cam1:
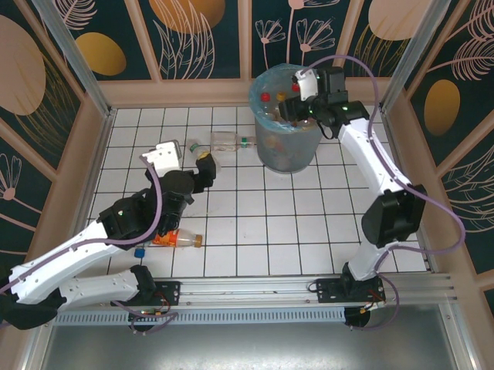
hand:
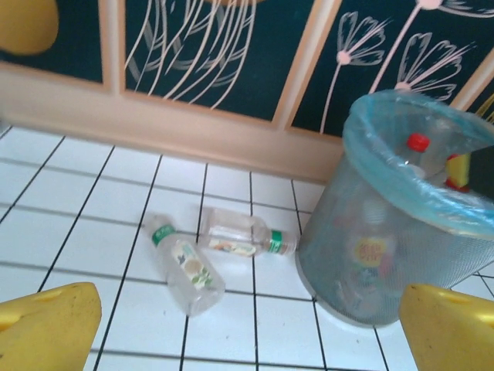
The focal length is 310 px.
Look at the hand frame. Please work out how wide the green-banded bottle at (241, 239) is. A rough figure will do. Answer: About 7 cm.
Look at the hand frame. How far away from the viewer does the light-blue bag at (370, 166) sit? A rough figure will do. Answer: About 32 cm.
